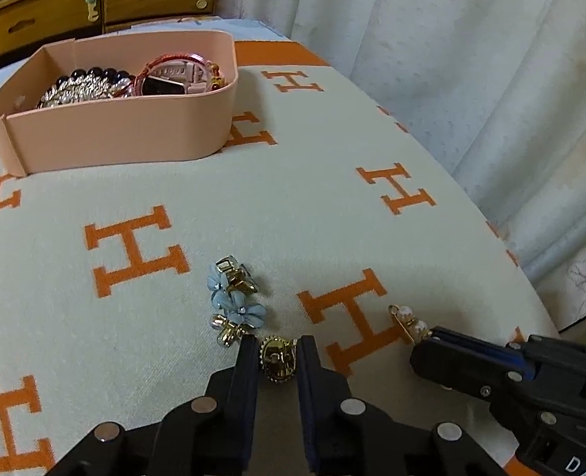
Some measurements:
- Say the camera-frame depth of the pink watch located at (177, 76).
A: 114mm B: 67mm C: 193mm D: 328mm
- C
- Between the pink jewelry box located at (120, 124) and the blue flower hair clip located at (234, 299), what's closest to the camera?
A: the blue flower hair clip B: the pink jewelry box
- A
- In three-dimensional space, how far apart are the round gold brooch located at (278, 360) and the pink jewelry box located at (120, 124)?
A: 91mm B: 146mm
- B
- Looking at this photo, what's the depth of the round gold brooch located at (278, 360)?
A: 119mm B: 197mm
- A
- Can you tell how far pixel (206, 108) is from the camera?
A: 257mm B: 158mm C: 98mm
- B
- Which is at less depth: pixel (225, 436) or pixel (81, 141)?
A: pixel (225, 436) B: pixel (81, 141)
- A
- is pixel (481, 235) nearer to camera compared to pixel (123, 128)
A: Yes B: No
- B
